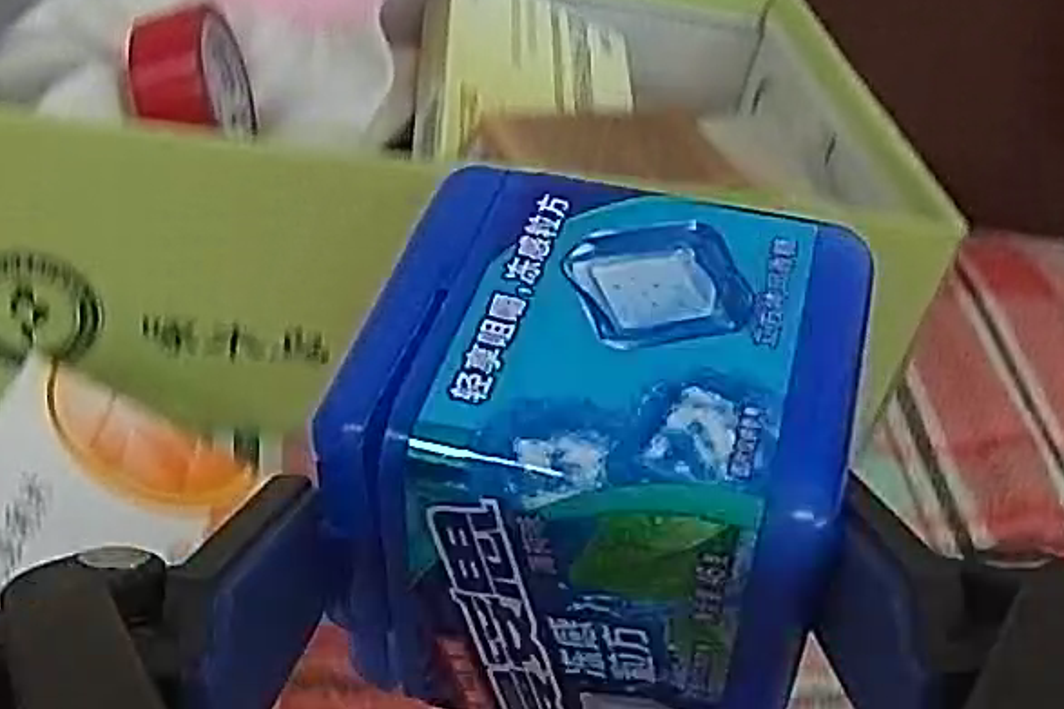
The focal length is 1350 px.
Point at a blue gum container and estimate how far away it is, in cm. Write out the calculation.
Location: (584, 419)
Edge pixels: (317, 413), (839, 508)
Apparent size = √((839 − 317)² + (508 − 413)²) = 531 px
Physical size ≈ 5.3 cm
Distance from the camera = focal length × physical size / apparent size = 1350 × 5.3 / 531 = 13.5 cm
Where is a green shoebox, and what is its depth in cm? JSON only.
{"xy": [202, 272], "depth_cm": 30.3}
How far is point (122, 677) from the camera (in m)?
0.083
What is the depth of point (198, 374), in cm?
31.9
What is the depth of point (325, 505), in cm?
13.8
